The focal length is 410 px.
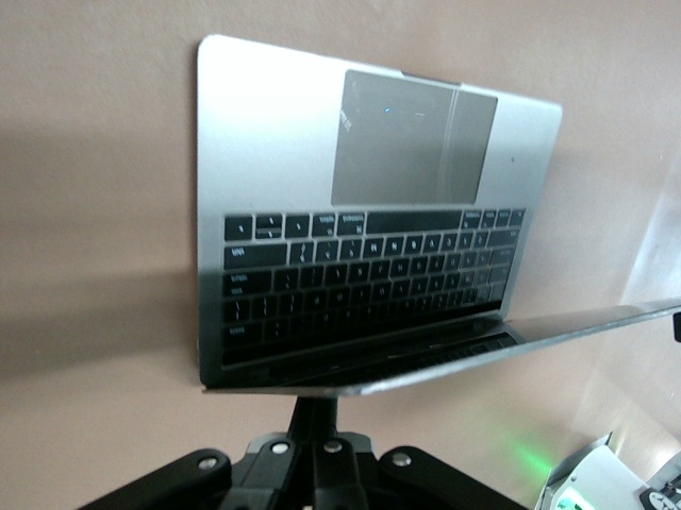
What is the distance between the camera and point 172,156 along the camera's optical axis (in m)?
0.218

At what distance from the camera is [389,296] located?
32.9cm

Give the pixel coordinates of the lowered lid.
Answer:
[447,356]

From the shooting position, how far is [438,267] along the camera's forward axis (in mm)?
345

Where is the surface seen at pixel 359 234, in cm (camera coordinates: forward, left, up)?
(29.1, -1.1, 1.8)

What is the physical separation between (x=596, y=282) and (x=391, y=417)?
31.3cm

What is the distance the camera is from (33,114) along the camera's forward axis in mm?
182

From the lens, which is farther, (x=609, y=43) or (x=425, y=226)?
(x=609, y=43)

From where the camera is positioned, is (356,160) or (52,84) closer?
(52,84)

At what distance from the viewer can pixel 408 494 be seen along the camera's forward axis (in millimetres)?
101

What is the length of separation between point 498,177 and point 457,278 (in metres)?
0.092

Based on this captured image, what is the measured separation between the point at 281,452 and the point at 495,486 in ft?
1.899

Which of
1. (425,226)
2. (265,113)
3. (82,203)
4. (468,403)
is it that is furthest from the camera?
(468,403)

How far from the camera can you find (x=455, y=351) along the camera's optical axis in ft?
1.159

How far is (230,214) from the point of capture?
0.239 m

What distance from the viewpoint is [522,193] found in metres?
0.365

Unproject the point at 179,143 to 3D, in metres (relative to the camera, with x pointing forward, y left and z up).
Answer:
(0.217, 0.087, 0.061)

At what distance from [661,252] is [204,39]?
642 millimetres
